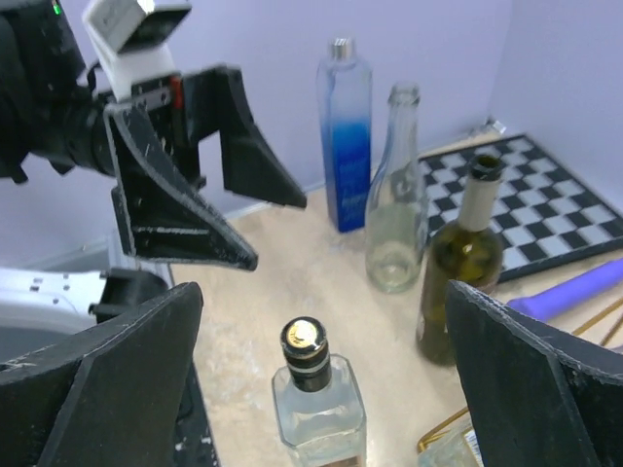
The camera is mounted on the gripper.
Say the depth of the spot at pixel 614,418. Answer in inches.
around 2.5in

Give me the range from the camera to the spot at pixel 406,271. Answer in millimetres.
around 584mm

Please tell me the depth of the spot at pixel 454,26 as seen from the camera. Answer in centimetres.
around 77.2cm

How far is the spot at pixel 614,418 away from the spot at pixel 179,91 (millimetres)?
around 289mm

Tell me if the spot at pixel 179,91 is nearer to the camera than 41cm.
yes

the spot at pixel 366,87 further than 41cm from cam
yes

